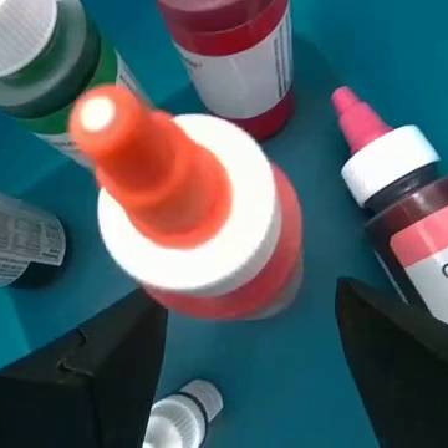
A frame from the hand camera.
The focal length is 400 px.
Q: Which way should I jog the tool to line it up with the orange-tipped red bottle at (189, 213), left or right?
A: Left.
